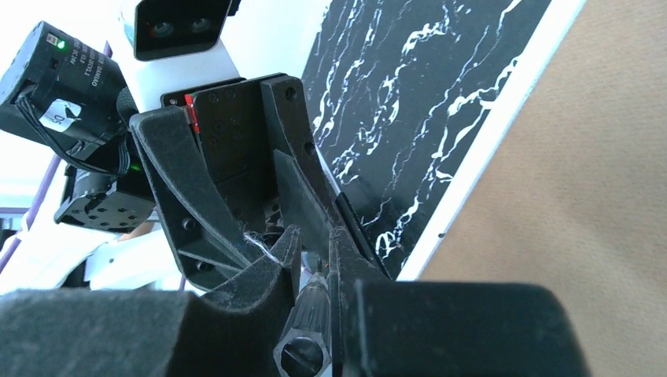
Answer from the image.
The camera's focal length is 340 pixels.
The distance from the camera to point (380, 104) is 41.3 cm.
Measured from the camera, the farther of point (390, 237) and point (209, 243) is point (390, 237).
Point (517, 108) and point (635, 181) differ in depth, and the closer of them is point (635, 181).
